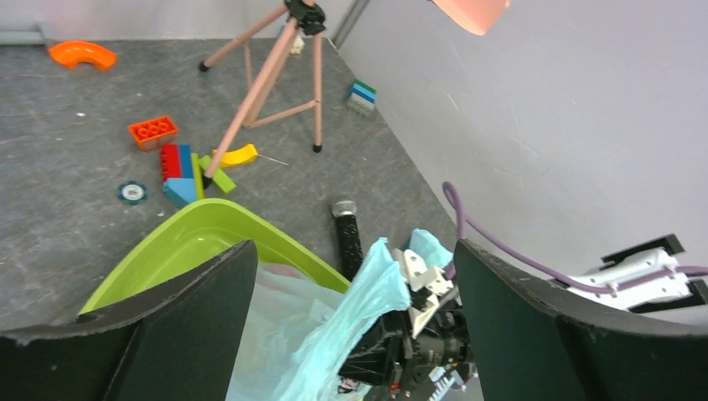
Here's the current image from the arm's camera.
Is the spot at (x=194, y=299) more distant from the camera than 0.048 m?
Yes
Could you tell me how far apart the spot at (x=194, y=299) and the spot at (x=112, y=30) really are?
0.751 m
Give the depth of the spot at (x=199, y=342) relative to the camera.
0.094 m
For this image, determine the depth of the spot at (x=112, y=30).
0.636 m
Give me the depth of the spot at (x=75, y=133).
0.543 m
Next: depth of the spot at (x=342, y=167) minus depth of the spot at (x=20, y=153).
0.307 m
